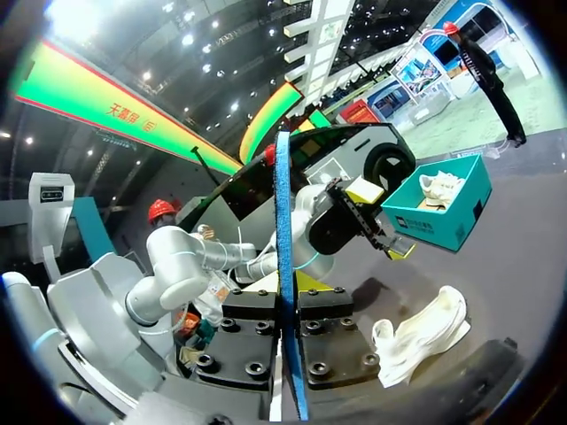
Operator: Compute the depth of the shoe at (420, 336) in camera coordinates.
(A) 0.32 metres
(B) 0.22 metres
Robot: (B)
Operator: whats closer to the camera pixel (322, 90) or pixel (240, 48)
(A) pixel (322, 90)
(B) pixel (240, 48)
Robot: (B)
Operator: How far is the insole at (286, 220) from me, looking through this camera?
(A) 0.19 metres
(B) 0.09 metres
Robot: (B)
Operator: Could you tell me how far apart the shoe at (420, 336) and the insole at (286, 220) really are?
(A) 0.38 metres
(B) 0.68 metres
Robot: (A)
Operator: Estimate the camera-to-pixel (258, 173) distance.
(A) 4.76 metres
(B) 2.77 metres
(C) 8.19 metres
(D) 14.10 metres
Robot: (B)
